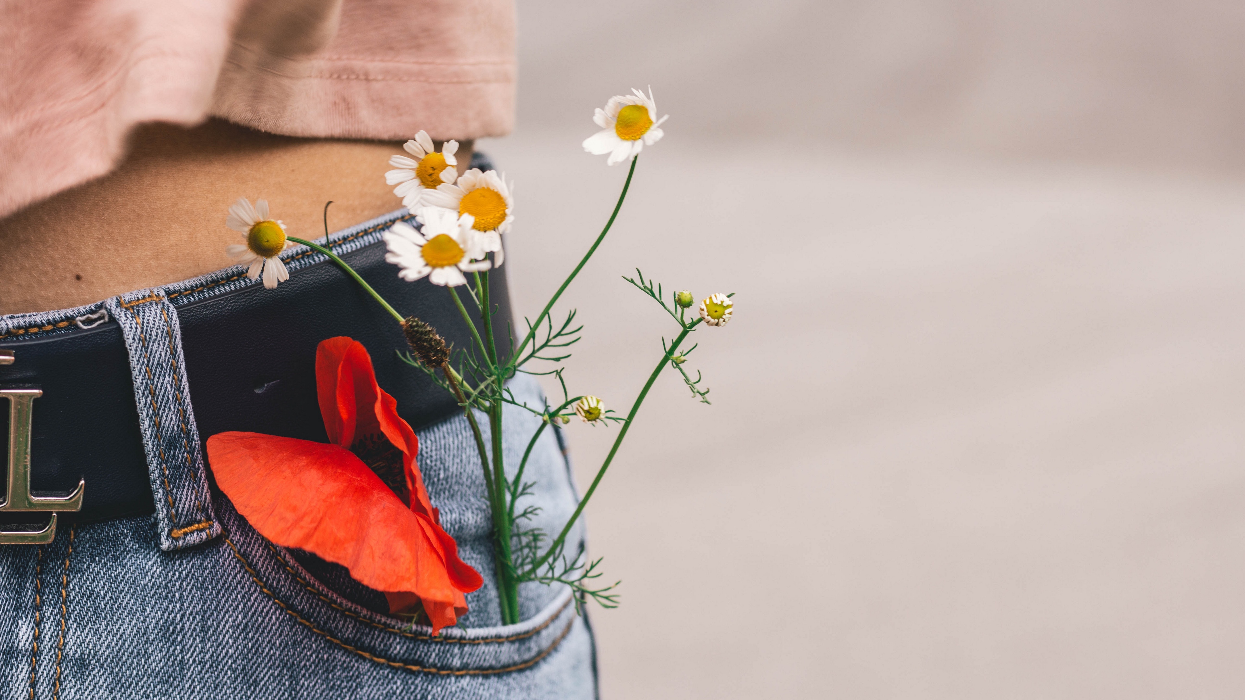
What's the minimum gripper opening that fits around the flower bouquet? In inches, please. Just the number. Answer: 4.5
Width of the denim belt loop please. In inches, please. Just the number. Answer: 0.4
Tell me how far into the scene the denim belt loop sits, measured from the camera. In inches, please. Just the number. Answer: 8.7
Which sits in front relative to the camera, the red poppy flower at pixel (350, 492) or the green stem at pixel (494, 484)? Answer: red poppy flower
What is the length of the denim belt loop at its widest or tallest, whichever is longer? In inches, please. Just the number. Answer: 2.1
